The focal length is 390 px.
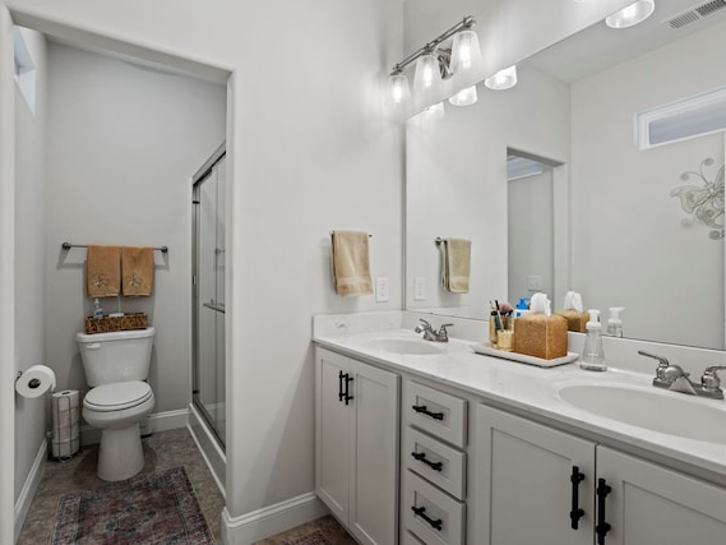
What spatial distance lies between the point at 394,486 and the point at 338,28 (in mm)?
2078

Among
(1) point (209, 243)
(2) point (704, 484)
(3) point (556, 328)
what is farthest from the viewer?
(1) point (209, 243)

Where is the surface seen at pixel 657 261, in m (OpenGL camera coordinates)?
(0.92, 0.04, -1.21)

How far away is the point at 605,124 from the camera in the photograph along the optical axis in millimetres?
1339

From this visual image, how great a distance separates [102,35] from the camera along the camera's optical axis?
1.43 metres

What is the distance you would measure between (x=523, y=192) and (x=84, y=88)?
2.91 m

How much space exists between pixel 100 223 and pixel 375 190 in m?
1.98

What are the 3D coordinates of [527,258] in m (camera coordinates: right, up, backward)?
(0.69, 0.06, -1.64)

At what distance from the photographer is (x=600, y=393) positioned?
1.10m

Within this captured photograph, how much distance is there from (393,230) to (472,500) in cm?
138

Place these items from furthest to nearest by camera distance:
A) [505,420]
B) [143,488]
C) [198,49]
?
[143,488]
[198,49]
[505,420]

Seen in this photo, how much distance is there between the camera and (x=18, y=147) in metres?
1.86

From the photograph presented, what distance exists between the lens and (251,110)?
1.74 metres

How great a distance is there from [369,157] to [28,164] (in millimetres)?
1754

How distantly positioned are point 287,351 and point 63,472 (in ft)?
5.52

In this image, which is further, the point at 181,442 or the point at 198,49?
the point at 181,442

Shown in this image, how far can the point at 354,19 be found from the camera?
204cm

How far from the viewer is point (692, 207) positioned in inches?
44.5

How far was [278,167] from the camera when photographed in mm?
1800

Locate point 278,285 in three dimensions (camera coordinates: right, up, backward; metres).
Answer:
(-0.38, -0.06, -1.80)

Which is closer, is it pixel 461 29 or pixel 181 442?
pixel 461 29

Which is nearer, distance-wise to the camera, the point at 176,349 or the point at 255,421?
the point at 255,421

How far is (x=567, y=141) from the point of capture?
4.76 ft
